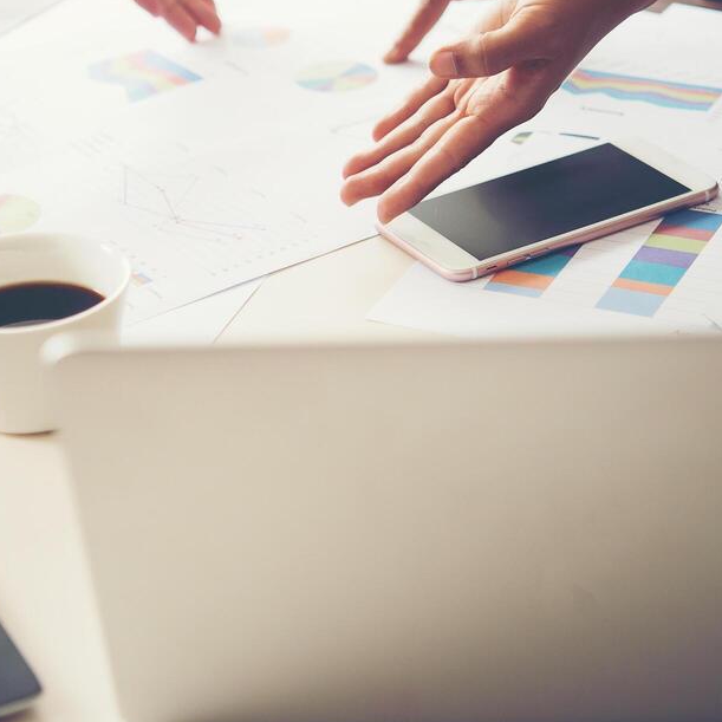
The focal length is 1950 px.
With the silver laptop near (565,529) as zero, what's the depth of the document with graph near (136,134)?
~41.1 cm.

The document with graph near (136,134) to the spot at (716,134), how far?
~30.7 cm.

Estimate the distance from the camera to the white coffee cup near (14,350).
~80.1 cm.

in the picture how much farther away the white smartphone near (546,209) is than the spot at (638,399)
~30.9 cm.

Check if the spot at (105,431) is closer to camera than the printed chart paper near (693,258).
Yes.

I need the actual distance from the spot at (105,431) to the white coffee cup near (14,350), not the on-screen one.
~16.8 cm.

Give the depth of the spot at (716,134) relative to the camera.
~100.7 cm.

